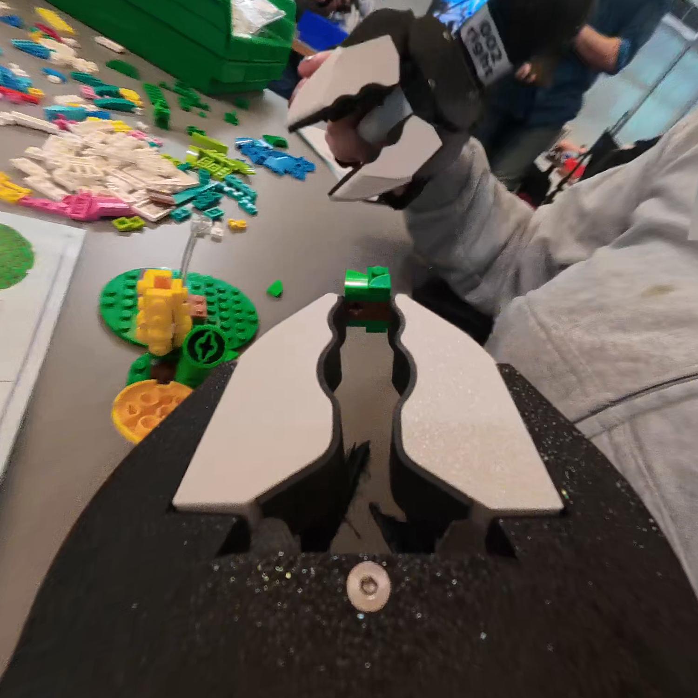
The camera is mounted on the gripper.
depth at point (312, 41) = 1511mm
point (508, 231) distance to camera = 367mm
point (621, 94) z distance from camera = 4534mm
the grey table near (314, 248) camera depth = 328mm
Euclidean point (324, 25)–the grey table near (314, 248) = 1675mm
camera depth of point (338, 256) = 338mm
